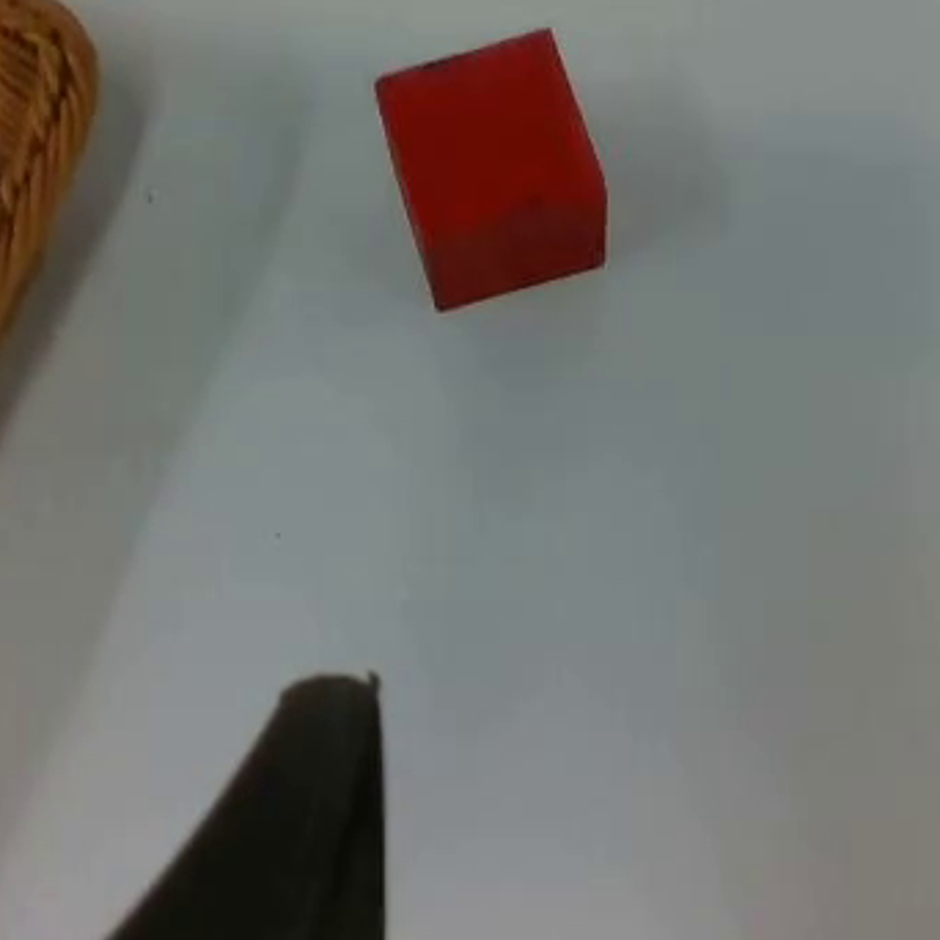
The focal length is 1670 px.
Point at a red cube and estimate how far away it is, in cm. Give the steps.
Pixel: (490, 141)
Endpoints: (464, 55), (531, 285)
Apparent size = √((531 − 464)² + (285 − 55)²) = 240 px
True size ≈ 6.4 cm
Distance = focal length × true size ÷ apparent size = 1670 × 6.4 ÷ 240 = 44.5 cm
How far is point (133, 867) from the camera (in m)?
0.406
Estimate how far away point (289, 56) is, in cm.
49.4
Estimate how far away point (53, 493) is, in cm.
44.6
